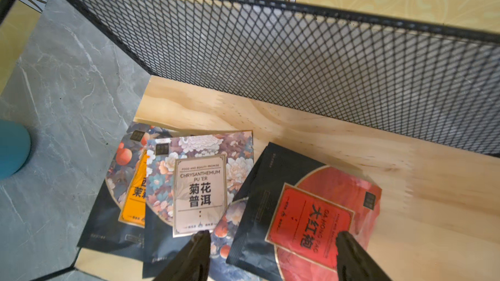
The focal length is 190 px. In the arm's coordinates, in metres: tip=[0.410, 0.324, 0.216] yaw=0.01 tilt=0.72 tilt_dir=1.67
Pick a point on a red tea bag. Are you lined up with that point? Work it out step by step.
Red tea bag: pixel (313, 221)
Spot straight below the gripper: (273, 228)
Gap right in the picture ≈ 0.027 m
Gap up in the picture ≈ 0.005 m
Picture right, in the arm's axes = (cos(yaw), sin(yaw)) = (cos(0.01), sin(0.01)) = (1.000, 0.010)
Picture up, in the arm's axes = (-sin(yaw), cos(yaw)) = (-0.010, 1.000)
Move = gap right * picture right + gap up * picture up = 0.027 * (1.000, 0.010) + 0.005 * (-0.010, 1.000) = (0.027, 0.005) m
Goal = tip + move = (0.410, 0.324) + (0.027, 0.005) = (0.437, 0.329) m
Length of the move = sqrt(0.027^2 + 0.005^2) = 0.027 m
Lined up (within 0.02 m)? 0.027 >= 0.02, so no
